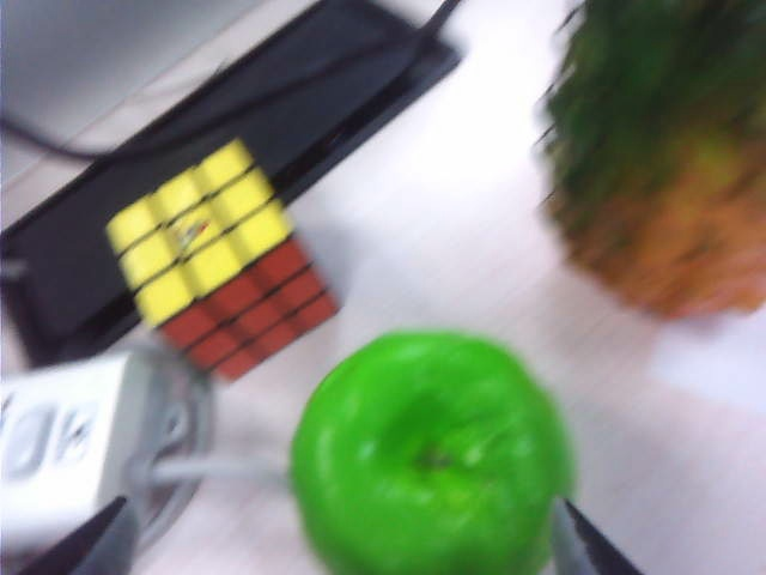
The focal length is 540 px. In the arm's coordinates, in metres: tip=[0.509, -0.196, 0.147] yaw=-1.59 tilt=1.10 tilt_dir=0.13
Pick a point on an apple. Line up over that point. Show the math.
Apple: at (432, 460)
Where the gripper would land: (394, 539)
Error right in the image ≈ 0.010 m
Error up in the image ≈ 0.017 m
Image right, in the arm's axes = (cos(yaw), sin(yaw)) = (cos(-1.59), sin(-1.59)) = (-0.019, -1.000)
Image up, in the arm's axes = (-sin(yaw), cos(yaw)) = (1.000, -0.019)
Move = error right × image right + error up × image up = 0.010 × (-0.019, -1.000) + 0.017 × (1.000, -0.019) = (0.017, -0.010) m
Goal = tip + move = (0.509, -0.196) + (0.017, -0.010) = (0.526, -0.206) m
Length of the move = √(0.017² + (-0.010)²) = 0.01972 m
Lined up already (within 0.02 m)? 0.01972 < 0.02, so yes
